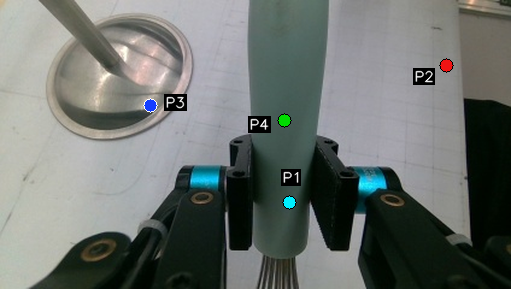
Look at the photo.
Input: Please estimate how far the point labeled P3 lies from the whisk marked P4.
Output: 208 millimetres
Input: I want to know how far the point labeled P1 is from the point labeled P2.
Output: 268 millimetres
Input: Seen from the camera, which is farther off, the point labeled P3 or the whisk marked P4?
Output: the point labeled P3
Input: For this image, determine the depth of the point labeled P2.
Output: 257 millimetres
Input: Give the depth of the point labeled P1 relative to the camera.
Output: 82 millimetres
